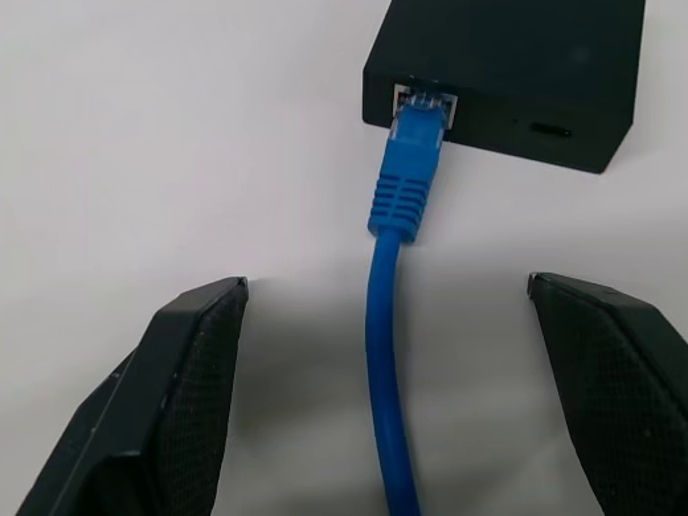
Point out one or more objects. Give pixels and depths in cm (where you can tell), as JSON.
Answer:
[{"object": "blue Ethernet cable", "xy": [402, 181]}, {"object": "small black box", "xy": [515, 54], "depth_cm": 11.3}]

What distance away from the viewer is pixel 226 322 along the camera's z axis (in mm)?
83

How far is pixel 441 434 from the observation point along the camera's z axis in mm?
97

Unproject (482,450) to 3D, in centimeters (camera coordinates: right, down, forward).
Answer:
(2.5, 3.5, 9.6)

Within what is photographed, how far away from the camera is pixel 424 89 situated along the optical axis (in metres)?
0.113

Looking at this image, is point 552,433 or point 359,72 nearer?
point 552,433

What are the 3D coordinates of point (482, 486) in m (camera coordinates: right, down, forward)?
(0.024, 0.040, 0.093)

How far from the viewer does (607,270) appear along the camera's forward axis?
10.9cm

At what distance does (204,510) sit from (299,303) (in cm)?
4.4

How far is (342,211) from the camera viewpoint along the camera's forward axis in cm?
11.5

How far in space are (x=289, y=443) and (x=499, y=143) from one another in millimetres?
80

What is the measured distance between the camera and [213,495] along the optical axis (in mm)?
76

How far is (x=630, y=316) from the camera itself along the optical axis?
74 millimetres

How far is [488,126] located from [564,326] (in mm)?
51

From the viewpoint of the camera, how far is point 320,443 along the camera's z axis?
9.6cm

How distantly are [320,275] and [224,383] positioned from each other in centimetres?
3.6

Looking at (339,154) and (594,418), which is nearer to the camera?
(594,418)
